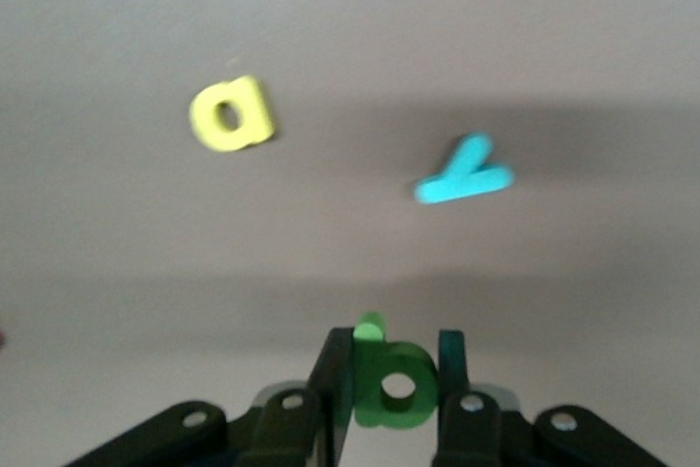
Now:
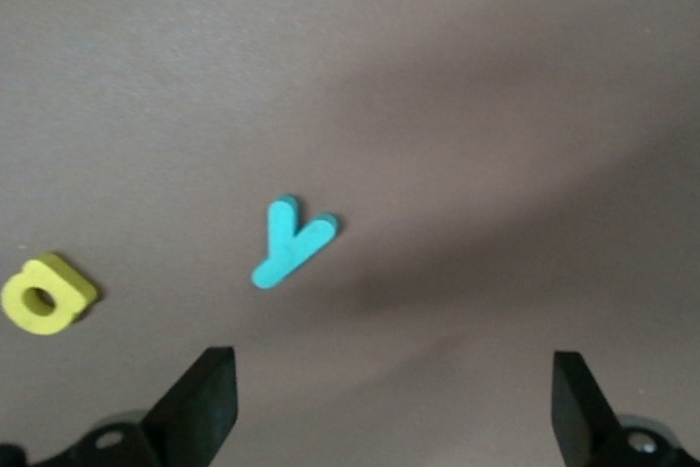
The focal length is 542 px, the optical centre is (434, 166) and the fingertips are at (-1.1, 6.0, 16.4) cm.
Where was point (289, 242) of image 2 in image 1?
[467, 174]
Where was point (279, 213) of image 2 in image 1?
[474, 146]
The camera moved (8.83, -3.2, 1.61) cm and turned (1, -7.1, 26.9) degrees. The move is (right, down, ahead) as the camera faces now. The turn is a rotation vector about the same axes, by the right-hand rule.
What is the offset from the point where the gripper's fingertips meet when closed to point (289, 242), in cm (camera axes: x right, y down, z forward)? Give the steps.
Same point in image 1: (467, 174)
Lens distortion: small
Corrected for the turn = (467, 174) rotated by (-1, 7.1, -26.9) degrees = (535, 152)
Parallax in x = 535 − 289 = 246 px
Pixels from centre = 535 − 434 = 101 px
Depth = (focal length × move right − pixels from centre × move ahead) / parallax = (542 × 8.83 − 101 × 1.61) / 246 = (4785.86 − 162.61) / 246 = 4623.25 / 246 = 18.8 cm
Right of the camera = (x − centre x) × depth / focal length = (289 − 434) × 18.8 / 542 = -5.0 cm
Down from the camera = (y − centre y) × depth / focal length = (242 − 166) × 18.8 / 542 = 2.6 cm
Offset = (right, down, depth) − fingertips = (-5.0, 2.6, 18.8) − (-1.1, 6.0, 16.4) = (-3.9, -3.4, 2.4) cm
Would closing now pinch that exact spot? no
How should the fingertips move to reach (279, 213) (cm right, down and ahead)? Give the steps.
Same point in image 1: (474, 146)
Lens distortion: small
Corrected for the turn = (474, 146) rotated by (-1, 7.1, -26.9) degrees = (528, 123)
Parallax in x = 528 − 279 = 249 px
Pixels from centre = 528 − 434 = 94 px
Depth = (focal length × move right − pixels from centre × move ahead) / parallax = (542 × 8.83 − 94 × 1.61) / 249 = (4785.86 − 151.34) / 249 = 4634.52 / 249 = 18.6 cm
Right of the camera = (x − centre x) × depth / focal length = (279 − 434) × 18.6 / 542 = -5.3 cm
Down from the camera = (y − centre y) × depth / focal length = (213 − 166) × 18.6 / 542 = 1.6 cm
Offset = (right, down, depth) − fingertips = (-5.3, 1.6, 18.6) − (-1.1, 6.0, 16.4) = (-4.2, -4.4, 2.2) cm
Would closing now pinch that exact spot? no
